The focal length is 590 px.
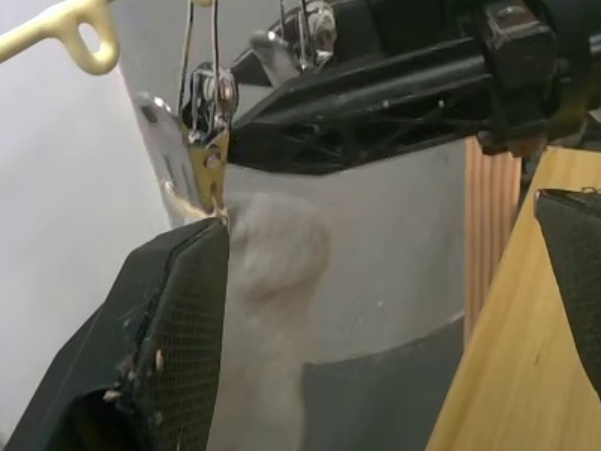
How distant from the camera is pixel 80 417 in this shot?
64 millimetres

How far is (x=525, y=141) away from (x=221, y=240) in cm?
8.7

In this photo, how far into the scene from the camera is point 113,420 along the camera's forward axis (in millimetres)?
65

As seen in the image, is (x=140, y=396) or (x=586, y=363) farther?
(x=586, y=363)

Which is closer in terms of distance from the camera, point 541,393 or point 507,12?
point 507,12

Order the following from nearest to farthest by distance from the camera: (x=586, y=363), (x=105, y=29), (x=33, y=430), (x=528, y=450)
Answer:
1. (x=33, y=430)
2. (x=586, y=363)
3. (x=105, y=29)
4. (x=528, y=450)

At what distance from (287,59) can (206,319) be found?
0.091 meters

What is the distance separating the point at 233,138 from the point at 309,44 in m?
0.042

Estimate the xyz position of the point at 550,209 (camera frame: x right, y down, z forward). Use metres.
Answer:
(0.043, -0.003, 0.099)

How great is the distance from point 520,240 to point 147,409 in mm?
397

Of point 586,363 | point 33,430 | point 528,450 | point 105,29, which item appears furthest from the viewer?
point 528,450

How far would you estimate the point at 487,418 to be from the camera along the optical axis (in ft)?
1.005

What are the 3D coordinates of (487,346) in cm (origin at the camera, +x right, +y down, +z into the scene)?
(11.0, 7.1, 34.2)

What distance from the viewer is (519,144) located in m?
0.149

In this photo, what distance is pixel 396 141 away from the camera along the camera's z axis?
139 millimetres

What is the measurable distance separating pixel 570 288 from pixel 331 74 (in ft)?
0.240

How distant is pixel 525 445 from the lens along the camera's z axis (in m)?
0.292

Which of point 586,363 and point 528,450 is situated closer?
point 586,363

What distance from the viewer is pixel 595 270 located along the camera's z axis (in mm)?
81

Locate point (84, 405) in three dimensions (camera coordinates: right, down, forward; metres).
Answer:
(-0.022, 0.019, 0.064)

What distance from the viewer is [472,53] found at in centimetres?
13.3

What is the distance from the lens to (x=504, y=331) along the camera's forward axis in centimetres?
34.9

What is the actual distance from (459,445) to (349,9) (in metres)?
0.230
